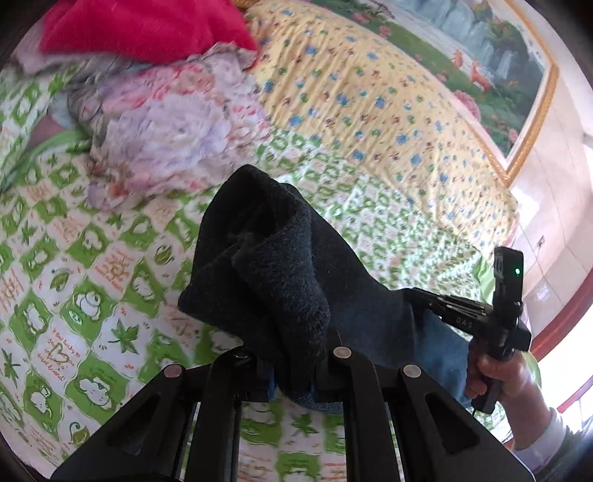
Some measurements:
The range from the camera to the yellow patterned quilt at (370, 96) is 18.9 inches.
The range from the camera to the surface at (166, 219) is 8.7 inches.
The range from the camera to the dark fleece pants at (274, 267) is 3.0 inches.
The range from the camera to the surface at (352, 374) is 2.5 inches.
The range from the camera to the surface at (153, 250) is 7.4 inches.
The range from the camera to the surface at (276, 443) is 5.0 inches.
